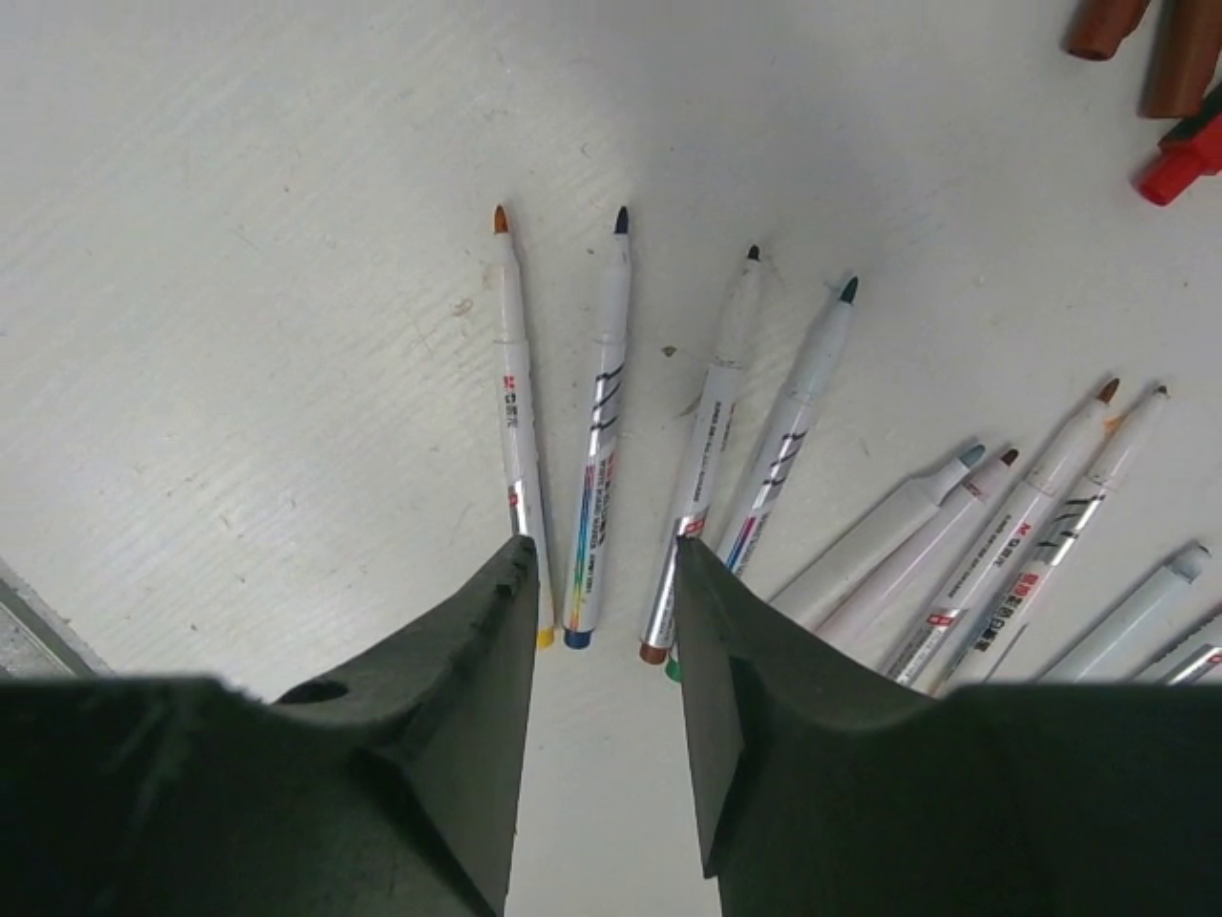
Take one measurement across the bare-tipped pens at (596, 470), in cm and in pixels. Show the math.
True size ≈ 13.7 cm
Edge pixels: (577, 650), (624, 206)
Size in pixels = √((624 − 577)² + (650 − 206)²) = 446 px
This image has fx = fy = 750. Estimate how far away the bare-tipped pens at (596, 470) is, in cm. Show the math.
Depth = focal length × true size / size in pixels = 750 × 13.7 / 446 = 23.0 cm
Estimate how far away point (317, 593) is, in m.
0.250
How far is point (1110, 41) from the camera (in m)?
0.172
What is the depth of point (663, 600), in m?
0.237
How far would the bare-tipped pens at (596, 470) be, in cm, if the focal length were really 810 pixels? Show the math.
Depth = focal length × true size / size in pixels = 810 × 13.7 / 446 = 24.9 cm
